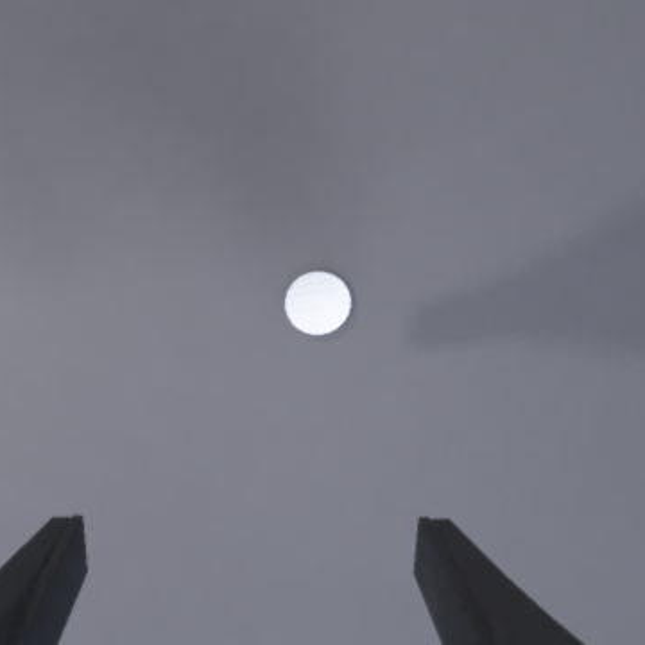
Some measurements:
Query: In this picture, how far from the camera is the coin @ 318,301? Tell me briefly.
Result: 17.5 cm.
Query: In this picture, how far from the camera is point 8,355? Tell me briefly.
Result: 18.5 cm.
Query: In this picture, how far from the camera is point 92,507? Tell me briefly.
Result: 20.2 cm.
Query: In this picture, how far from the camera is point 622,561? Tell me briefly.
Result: 20.5 cm.
